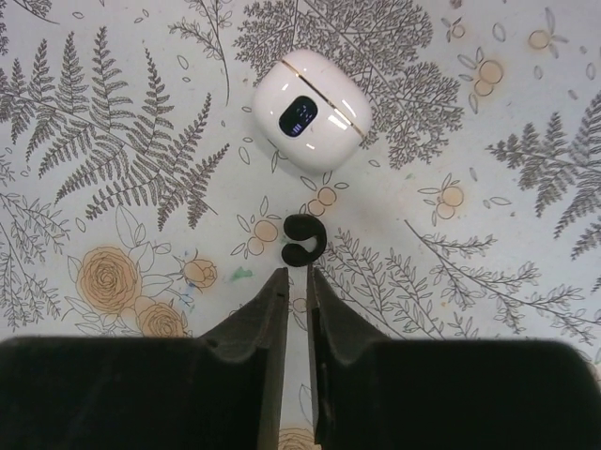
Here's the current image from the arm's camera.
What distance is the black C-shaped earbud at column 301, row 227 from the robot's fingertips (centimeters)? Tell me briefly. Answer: About 4.4 cm straight-line.
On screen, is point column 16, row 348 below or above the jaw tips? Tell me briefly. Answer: In the image, point column 16, row 348 is below the jaw tips.
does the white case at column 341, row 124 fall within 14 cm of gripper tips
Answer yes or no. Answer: Yes
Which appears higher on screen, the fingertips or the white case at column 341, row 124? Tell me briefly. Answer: The white case at column 341, row 124 is higher in the photo.
